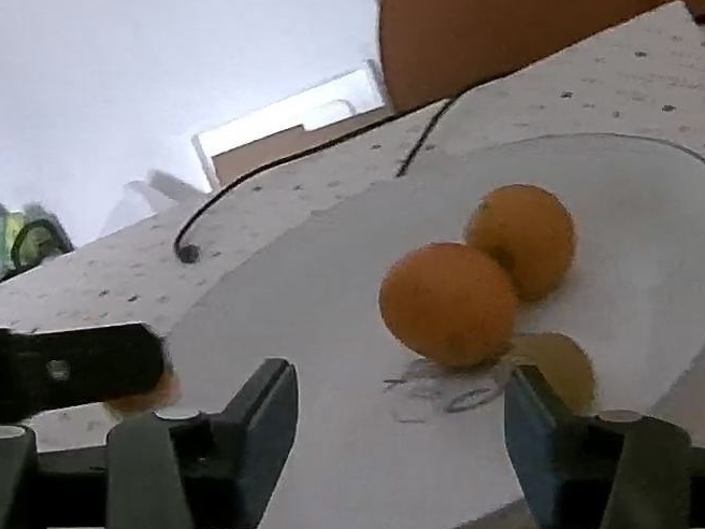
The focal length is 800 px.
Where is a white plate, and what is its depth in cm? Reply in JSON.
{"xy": [388, 470], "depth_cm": 22.5}
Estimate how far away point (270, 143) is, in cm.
177.1
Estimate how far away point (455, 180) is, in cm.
32.3
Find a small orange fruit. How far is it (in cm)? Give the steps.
Pixel: (448, 300)
Opposite edges: (424, 356), (477, 250)
Size in the image = √((477 − 424)² + (356 − 250)²) = 119 px
Actual size ≈ 3.6 cm
Depth = focal length × actual size ÷ size in the image = 800 × 3.6 ÷ 119 = 24.2 cm
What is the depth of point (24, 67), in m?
1.799
